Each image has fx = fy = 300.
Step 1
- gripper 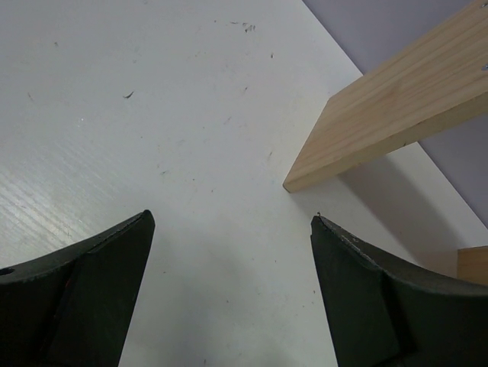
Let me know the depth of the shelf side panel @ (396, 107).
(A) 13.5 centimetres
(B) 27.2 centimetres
B

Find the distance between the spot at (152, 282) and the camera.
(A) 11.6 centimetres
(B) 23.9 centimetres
B

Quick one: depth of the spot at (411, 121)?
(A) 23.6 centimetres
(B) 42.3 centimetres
A

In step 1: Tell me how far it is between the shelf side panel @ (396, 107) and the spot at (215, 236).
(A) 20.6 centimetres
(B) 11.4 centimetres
A

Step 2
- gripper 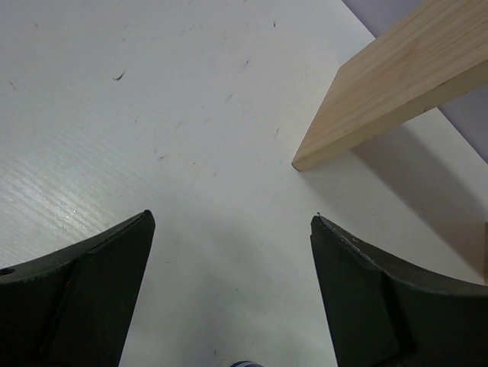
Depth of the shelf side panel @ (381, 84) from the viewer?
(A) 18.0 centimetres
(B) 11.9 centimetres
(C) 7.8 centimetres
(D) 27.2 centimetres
D

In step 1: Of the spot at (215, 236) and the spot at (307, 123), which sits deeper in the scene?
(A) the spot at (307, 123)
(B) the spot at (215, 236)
A

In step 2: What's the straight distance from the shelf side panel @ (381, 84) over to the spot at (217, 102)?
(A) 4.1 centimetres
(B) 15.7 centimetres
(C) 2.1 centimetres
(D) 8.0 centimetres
B

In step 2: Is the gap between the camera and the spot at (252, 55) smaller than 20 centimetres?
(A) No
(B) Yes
A

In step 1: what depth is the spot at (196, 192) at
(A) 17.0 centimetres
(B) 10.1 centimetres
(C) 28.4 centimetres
C

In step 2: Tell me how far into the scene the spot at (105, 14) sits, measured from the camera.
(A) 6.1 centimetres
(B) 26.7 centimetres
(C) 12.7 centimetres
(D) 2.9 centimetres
B

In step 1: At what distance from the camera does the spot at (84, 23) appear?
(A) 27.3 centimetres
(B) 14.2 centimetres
A

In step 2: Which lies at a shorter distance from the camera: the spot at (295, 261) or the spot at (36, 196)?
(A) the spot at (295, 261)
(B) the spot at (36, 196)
B

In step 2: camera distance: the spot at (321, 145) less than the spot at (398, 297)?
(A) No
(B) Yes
A

